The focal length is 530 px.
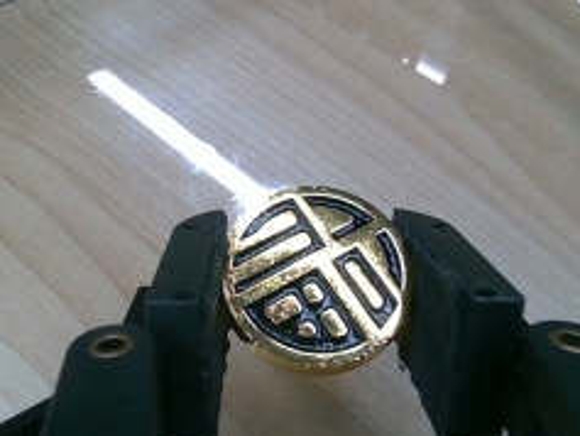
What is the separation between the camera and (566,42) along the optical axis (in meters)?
0.181

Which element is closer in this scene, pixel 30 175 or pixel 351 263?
pixel 351 263

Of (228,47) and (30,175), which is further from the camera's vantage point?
(228,47)

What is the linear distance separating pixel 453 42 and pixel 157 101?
0.325 feet

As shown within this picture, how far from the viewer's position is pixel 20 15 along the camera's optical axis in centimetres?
17.5

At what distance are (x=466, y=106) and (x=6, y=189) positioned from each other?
141mm

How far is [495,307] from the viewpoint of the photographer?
0.238ft

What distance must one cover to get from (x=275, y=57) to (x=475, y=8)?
0.073 meters

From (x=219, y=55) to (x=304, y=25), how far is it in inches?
1.22

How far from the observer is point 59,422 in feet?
0.177

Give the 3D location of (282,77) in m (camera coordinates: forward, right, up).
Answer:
(0.170, -0.003, 0.045)

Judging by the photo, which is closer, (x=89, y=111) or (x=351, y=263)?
(x=351, y=263)

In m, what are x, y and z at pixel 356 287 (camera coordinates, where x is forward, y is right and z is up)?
(0.090, 0.011, -0.012)

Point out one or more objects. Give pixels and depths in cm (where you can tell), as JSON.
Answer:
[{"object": "round gold knob", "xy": [314, 282], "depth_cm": 9.0}, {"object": "clear lid", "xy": [483, 106]}]

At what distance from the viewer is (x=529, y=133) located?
16.6 cm

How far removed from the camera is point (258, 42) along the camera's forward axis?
175mm

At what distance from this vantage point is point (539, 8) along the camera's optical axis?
0.612 feet

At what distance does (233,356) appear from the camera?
0.133m
